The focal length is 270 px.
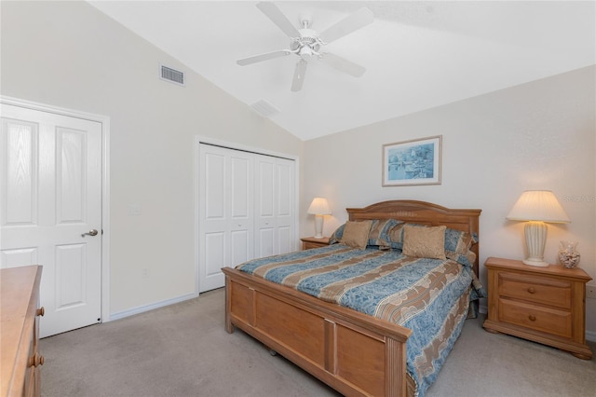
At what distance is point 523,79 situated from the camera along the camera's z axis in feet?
9.07

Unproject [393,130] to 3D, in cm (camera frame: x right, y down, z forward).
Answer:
(135, -96, 377)

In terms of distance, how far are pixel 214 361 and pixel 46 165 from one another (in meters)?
2.34

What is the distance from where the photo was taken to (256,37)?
9.40 feet

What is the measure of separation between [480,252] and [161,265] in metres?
3.73

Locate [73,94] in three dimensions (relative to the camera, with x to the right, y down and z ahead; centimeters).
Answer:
(-220, -101, 260)

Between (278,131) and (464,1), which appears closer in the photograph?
(464,1)

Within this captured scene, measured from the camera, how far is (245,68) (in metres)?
3.38

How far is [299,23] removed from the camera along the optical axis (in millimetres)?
2535

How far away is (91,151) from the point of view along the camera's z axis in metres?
2.71

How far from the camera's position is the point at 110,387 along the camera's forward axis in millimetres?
1818

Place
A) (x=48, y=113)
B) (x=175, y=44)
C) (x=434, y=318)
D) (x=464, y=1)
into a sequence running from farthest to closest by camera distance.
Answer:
(x=175, y=44) → (x=48, y=113) → (x=464, y=1) → (x=434, y=318)

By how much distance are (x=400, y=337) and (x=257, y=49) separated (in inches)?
123

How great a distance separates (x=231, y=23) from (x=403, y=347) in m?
3.15

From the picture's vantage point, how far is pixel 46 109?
2.45m

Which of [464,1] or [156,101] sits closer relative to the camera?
[464,1]

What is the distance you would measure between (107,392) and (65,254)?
4.82 feet

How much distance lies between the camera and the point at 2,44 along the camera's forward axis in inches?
88.2

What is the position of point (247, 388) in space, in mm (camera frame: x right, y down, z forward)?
(-345, 1289, 1810)

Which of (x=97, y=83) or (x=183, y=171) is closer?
(x=97, y=83)

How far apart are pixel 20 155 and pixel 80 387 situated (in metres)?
2.00

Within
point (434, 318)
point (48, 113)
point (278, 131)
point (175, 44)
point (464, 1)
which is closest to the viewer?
point (434, 318)

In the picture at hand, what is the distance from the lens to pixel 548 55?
8.11 feet
